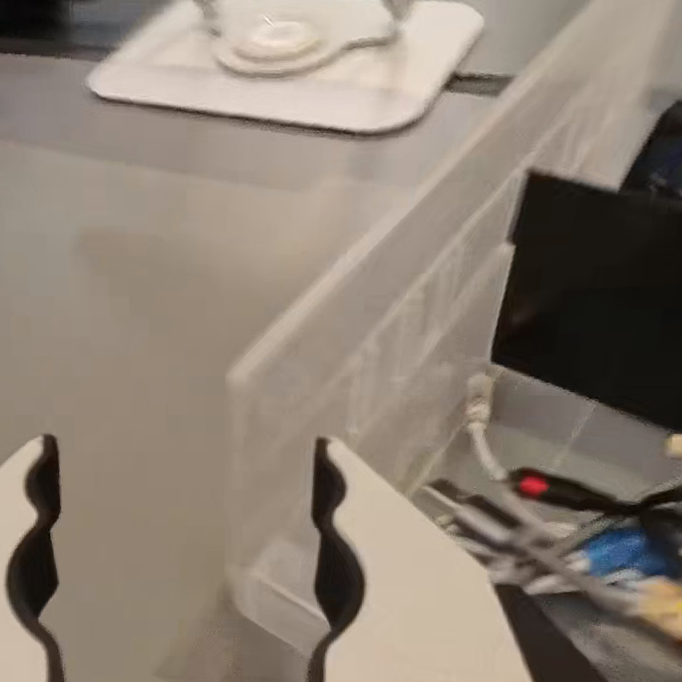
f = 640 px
Prompt: quick q: the surface at (571, 252) farther from cam than the surface at (326, 228)? Yes or no?
Response: no

Prompt: quick q: the surface at (269, 537) farther from cam than the surface at (577, 534)? Yes or no?
Response: no

Prompt: quick q: the surface at (538, 195) farther from cam than the surface at (453, 204)? Yes or no?
Response: yes

Prompt: Please report the distance between the lens and the surface at (483, 89). In cm, please.
Response: 45.3

Prompt: The surface at (577, 534) from the surface at (326, 228), distance? In cm, please.
Response: 20.1

Prompt: dist the surface at (453, 204) to the surface at (538, 195)? In cm, please.
Response: 4.8

Prompt: What distance is there between the surface at (269, 537) and the surface at (483, 89)? In cm, please.
Response: 36.1

